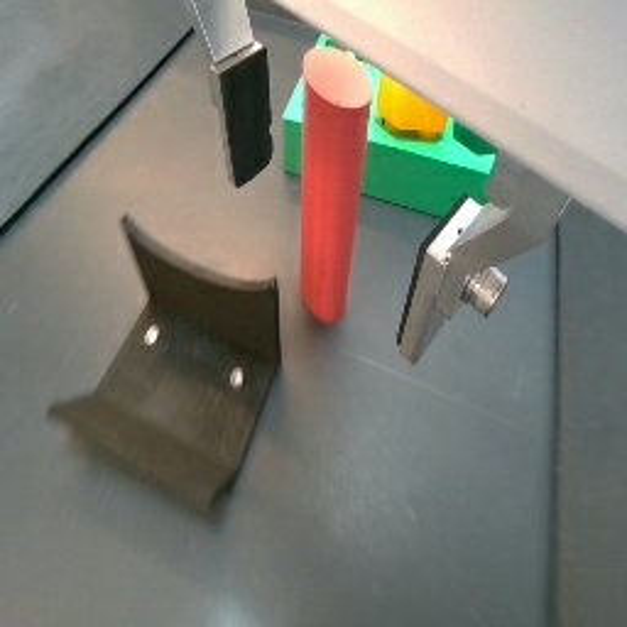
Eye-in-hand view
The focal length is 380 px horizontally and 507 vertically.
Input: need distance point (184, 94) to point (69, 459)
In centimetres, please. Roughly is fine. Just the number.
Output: 35
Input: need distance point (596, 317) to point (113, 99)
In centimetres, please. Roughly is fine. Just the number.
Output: 52
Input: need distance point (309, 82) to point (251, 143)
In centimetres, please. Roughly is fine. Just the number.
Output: 7
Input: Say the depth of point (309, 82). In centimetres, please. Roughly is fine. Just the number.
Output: 21
